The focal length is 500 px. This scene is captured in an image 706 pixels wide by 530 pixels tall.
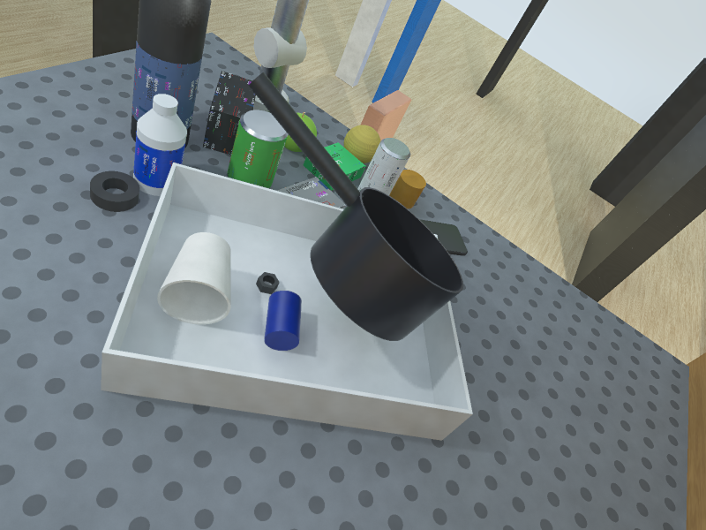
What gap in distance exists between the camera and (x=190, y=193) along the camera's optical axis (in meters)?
0.70

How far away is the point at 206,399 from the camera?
1.765ft

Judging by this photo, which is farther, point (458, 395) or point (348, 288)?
point (458, 395)

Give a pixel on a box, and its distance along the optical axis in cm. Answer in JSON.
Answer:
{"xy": [228, 111], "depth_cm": 79.2}

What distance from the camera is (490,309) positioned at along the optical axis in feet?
2.72

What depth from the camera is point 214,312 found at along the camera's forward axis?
609mm

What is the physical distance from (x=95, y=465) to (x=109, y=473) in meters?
0.01

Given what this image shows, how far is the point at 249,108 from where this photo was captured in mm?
820

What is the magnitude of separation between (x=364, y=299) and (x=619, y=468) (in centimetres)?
46.8

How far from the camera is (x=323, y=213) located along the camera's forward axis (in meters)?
0.74

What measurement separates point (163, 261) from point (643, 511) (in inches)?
28.34

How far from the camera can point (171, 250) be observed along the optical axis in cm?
66.6

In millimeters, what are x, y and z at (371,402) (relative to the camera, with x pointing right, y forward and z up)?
(21, 551, -151)

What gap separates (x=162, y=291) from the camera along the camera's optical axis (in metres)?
0.57

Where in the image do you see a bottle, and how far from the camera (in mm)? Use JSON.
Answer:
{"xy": [158, 144], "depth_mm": 660}

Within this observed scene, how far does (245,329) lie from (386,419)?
0.672 feet

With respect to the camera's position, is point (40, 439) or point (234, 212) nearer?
point (40, 439)

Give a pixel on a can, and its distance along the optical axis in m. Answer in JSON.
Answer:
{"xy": [257, 148], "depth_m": 0.737}

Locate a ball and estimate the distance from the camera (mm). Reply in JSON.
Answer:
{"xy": [362, 142], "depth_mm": 917}

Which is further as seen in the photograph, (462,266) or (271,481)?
(462,266)

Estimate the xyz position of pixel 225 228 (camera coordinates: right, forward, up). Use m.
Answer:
(-0.186, 0.727, 0.053)
